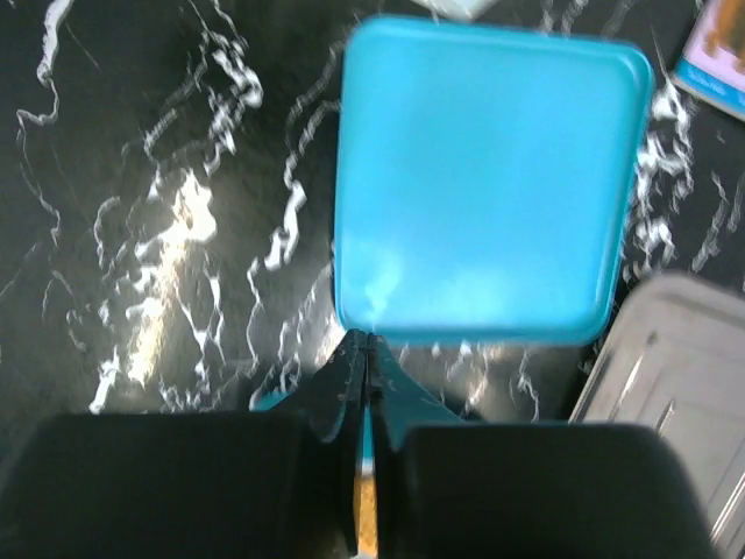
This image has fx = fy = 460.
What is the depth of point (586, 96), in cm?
27.5
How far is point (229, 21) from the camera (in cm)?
23.9
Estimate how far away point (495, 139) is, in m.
0.27
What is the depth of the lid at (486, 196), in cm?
27.9
